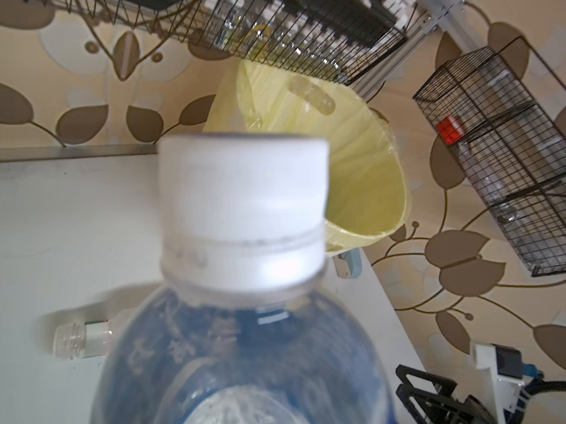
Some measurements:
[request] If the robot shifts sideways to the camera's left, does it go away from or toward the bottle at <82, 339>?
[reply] toward
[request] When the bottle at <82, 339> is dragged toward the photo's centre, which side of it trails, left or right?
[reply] left
